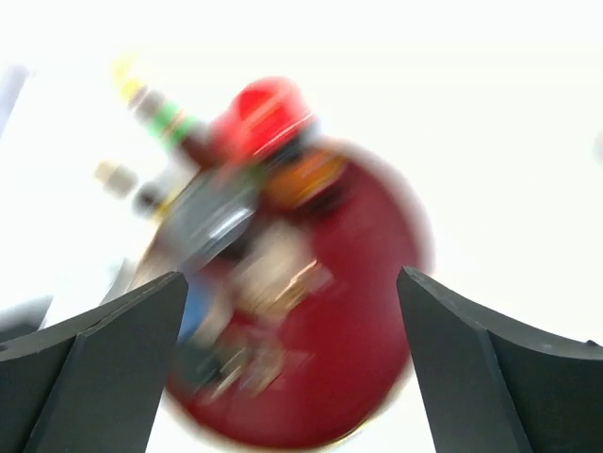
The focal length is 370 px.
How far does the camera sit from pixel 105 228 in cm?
47.9

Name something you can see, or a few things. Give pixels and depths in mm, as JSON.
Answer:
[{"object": "tray", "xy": [359, 329], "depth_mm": 320}]

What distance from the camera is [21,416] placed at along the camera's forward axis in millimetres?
64

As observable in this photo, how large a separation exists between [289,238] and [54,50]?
0.59 meters

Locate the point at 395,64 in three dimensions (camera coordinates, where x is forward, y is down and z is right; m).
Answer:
(0.411, -0.184, 0.103)

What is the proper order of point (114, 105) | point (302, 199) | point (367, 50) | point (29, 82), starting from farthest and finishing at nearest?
point (29, 82) → point (114, 105) → point (367, 50) → point (302, 199)

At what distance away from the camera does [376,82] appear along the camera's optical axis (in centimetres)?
41.1

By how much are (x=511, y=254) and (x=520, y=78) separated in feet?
0.58

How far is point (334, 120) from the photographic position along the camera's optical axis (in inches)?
16.23

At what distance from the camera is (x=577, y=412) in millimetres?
55

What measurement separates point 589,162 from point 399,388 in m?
0.24

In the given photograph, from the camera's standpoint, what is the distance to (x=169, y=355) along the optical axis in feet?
0.42

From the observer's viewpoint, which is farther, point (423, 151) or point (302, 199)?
point (423, 151)

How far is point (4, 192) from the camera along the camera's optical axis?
59.2 cm

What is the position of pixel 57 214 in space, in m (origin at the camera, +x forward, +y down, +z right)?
(0.524, -0.022, -0.352)

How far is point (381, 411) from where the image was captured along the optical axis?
0.28 meters

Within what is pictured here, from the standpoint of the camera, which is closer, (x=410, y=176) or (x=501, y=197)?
(x=501, y=197)

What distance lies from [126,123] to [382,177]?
397mm
